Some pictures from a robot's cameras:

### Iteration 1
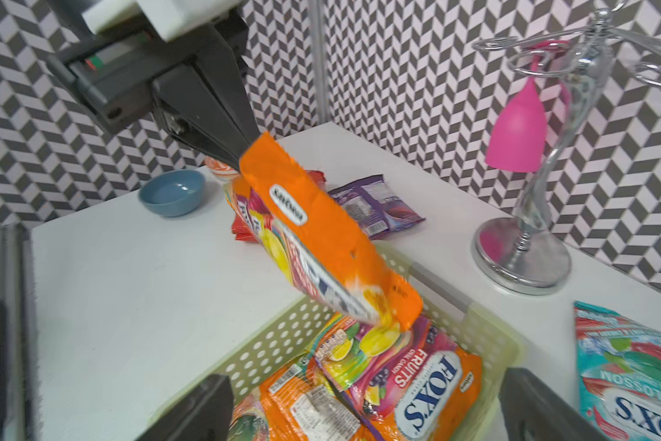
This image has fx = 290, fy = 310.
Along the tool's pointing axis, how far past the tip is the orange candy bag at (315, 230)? 68 millimeters ahead.

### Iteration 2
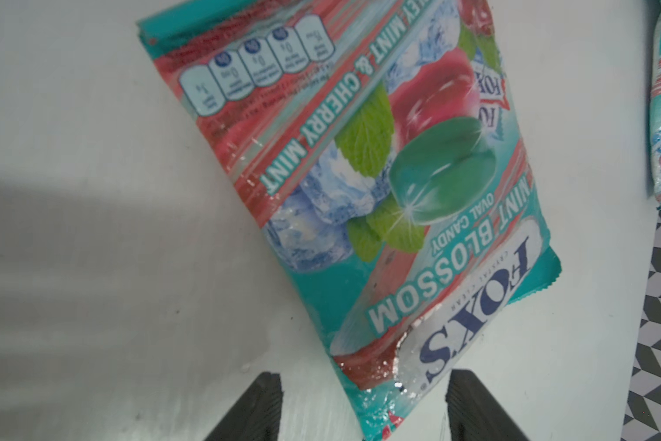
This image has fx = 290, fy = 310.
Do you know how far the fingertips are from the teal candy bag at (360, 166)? approx 64 millimeters

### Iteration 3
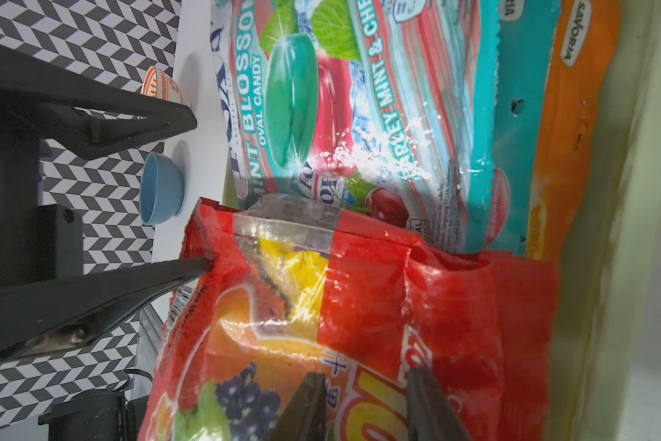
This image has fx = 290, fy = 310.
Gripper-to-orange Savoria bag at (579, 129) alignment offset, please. 81 millimeters right and 65 millimeters up, then it's aligned.
